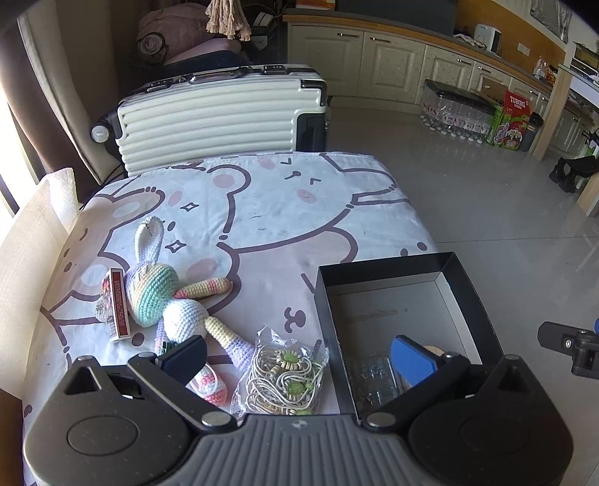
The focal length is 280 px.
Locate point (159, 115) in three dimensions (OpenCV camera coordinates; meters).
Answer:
(-0.290, -0.335, 0.458)

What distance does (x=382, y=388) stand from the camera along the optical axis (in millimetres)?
291

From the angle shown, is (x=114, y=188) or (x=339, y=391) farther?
(x=114, y=188)

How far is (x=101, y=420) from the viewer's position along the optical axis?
0.05 m

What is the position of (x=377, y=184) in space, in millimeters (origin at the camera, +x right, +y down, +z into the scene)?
(149, -178, 507)

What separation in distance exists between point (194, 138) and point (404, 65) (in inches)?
60.94

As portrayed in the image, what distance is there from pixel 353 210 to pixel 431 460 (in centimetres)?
44.4

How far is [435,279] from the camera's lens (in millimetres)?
379

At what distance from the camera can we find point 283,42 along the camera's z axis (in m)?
1.04

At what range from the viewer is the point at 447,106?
1264 millimetres

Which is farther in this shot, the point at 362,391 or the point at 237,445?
the point at 362,391

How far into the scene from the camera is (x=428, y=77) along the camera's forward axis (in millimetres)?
1349

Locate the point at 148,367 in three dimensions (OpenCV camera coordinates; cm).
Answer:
(-5.2, 3.1, 8.3)

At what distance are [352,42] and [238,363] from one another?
1737 mm

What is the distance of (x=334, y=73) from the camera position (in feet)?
4.38

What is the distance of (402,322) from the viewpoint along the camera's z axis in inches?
13.35

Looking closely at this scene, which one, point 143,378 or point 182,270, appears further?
point 182,270

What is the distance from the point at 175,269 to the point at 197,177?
23.1 centimetres

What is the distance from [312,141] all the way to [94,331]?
1.969 ft

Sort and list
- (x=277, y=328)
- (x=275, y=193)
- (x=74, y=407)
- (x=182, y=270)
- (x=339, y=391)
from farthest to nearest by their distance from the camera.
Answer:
(x=275, y=193) > (x=182, y=270) > (x=277, y=328) > (x=339, y=391) > (x=74, y=407)

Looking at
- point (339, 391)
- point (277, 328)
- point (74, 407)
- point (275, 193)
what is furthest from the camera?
point (275, 193)

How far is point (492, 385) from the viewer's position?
6.8 cm

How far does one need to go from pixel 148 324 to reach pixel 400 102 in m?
1.89
